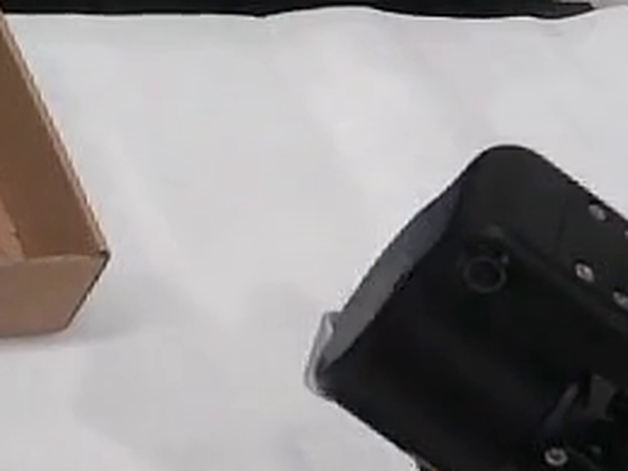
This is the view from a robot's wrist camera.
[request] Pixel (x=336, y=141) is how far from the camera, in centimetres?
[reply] 66.0
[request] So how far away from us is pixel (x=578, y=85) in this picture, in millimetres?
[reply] 847
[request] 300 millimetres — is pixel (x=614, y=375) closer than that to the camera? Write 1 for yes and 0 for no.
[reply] 1
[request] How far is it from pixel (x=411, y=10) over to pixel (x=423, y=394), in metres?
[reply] 0.580
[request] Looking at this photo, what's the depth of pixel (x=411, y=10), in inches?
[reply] 32.4
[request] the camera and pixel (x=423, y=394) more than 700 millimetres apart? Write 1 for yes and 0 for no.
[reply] 0
